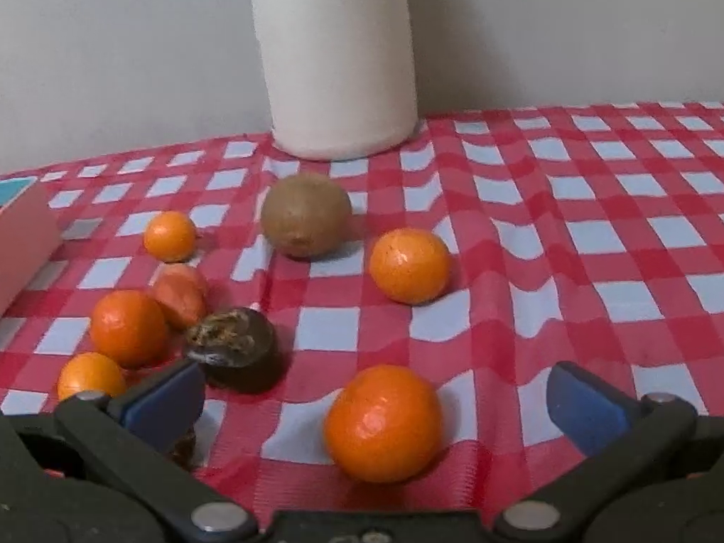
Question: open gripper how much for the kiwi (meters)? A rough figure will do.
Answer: Just about 0.05 m.

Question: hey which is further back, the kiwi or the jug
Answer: The jug is farther.

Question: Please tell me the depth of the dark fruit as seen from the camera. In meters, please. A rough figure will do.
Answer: Depth: 0.21 m.

